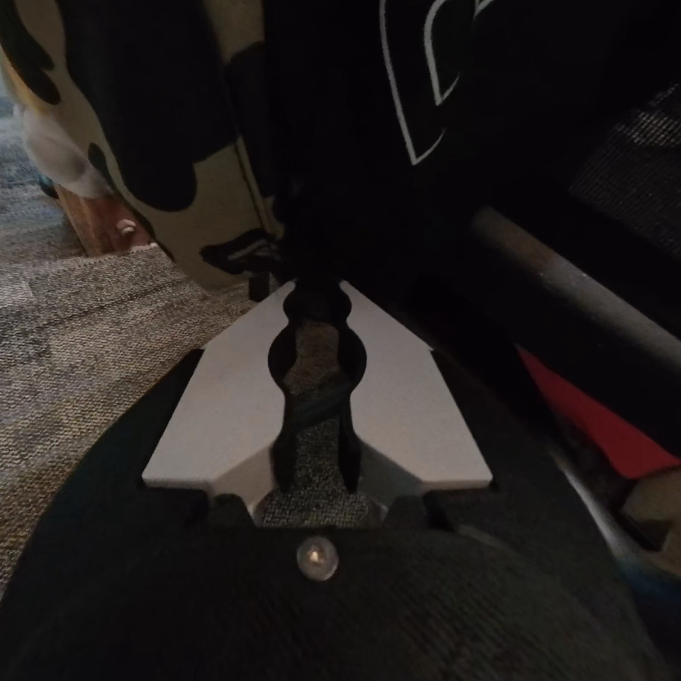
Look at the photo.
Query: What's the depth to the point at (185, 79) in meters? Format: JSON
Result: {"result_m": 0.076}
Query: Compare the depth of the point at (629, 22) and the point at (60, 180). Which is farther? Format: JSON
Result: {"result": "point at (60, 180)"}
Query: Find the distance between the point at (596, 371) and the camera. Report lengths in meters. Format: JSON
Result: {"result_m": 0.189}
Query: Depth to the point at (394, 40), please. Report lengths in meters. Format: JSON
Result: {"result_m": 0.082}
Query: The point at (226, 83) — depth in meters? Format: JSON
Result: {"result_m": 0.081}
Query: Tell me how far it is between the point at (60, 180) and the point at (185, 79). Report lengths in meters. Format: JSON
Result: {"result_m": 0.228}
